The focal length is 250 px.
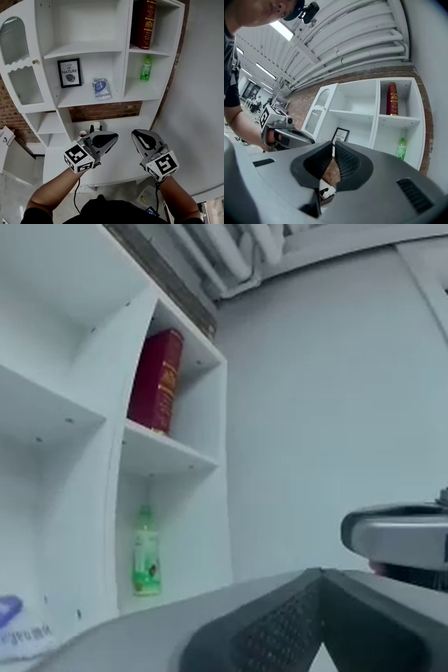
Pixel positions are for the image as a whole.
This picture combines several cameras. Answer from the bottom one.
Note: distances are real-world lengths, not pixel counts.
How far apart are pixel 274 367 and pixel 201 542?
79.1cm

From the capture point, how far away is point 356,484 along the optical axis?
28.21 inches

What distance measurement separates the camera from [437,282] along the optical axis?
2.354ft

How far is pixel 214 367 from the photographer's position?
2.398 ft

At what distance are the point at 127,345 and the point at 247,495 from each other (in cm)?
65.7

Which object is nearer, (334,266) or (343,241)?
(343,241)

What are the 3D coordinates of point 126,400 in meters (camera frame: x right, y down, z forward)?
(-0.160, -0.074, 0.420)

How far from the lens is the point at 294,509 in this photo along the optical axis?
819mm

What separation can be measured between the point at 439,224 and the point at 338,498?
4.947 feet

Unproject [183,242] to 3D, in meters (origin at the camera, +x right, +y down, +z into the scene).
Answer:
(-0.243, -0.875, 0.960)

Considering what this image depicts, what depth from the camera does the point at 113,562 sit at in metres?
0.332

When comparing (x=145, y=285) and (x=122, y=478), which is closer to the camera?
(x=145, y=285)

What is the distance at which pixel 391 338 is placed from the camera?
78.9 centimetres

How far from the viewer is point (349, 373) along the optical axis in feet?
2.786

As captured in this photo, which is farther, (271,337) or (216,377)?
(271,337)

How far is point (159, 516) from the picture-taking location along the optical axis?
2.178 feet

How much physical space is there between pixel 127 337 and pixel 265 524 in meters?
0.698

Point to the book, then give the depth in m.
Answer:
(157, 381), 0.531 m
